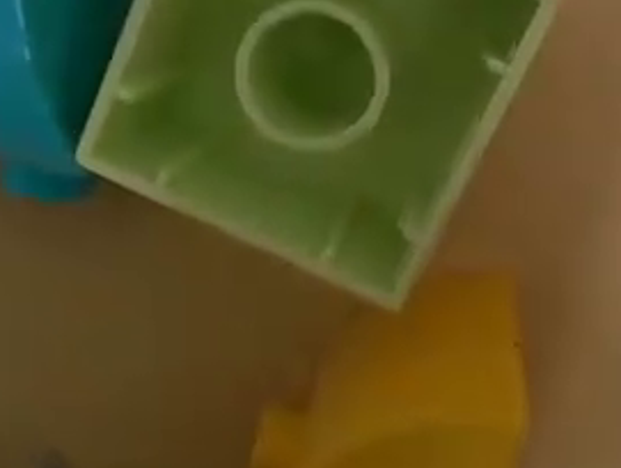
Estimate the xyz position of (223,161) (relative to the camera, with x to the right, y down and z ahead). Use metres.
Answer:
(-0.008, -0.007, 0.088)

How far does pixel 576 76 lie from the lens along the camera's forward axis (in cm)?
9.5

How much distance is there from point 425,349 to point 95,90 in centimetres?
4.0

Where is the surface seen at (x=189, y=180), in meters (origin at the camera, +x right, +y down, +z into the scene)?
(-0.011, -0.005, 0.084)

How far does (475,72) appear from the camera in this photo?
8.1 centimetres

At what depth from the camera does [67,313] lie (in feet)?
0.384

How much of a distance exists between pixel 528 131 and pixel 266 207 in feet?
0.107

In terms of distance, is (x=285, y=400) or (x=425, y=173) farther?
(x=285, y=400)

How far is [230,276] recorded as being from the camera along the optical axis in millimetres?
111

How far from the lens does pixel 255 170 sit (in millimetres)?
89

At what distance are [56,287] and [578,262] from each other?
0.211 feet

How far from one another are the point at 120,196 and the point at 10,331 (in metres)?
0.025

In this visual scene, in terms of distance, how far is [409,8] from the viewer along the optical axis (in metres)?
0.082

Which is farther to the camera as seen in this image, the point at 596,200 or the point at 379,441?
the point at 596,200

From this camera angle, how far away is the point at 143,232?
0.365 feet

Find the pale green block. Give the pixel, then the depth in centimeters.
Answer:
(429, 79), 8.3 centimeters

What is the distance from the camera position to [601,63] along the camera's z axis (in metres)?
0.094
